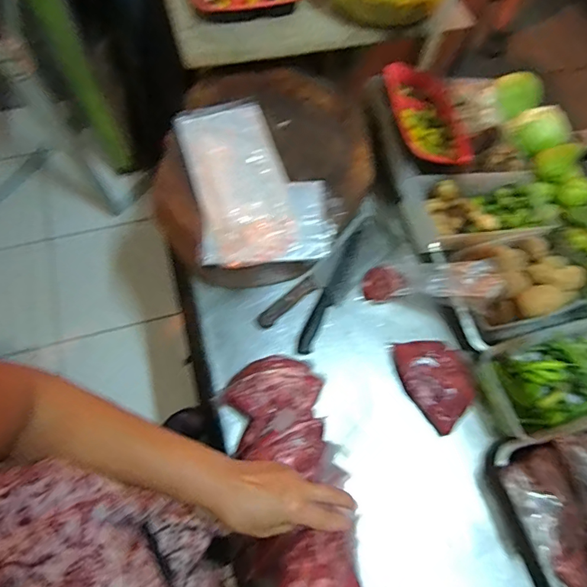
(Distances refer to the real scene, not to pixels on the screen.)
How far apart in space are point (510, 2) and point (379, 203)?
2020 millimetres

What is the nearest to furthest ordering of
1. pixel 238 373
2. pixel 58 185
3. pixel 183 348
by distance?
pixel 238 373 → pixel 183 348 → pixel 58 185

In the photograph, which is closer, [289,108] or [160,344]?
[289,108]

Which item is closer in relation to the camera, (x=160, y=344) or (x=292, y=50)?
(x=292, y=50)

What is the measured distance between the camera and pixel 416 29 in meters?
0.863

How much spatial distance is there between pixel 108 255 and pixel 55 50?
615 mm

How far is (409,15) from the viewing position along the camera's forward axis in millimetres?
851

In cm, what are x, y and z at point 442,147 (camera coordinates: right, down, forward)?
(26.3, -25.8, 76.7)

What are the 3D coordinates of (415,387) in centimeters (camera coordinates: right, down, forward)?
(20.3, 15.7, 72.6)

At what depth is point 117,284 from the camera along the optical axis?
144.6cm

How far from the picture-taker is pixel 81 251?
4.885 ft

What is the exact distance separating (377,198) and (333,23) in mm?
358

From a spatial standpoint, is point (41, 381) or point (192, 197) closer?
point (41, 381)

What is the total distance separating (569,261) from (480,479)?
1.359 ft

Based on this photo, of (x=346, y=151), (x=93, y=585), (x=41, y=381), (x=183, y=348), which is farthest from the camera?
(x=183, y=348)

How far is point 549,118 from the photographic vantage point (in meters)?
0.863

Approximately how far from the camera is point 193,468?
43.0cm

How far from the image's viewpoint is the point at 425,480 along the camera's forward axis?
716mm

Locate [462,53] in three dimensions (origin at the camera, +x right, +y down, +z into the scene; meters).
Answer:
(0.642, -0.911, 1.657)

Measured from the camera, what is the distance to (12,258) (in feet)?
4.795

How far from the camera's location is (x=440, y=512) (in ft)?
2.288

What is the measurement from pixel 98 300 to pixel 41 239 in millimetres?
316

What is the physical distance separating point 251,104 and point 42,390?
0.647 meters
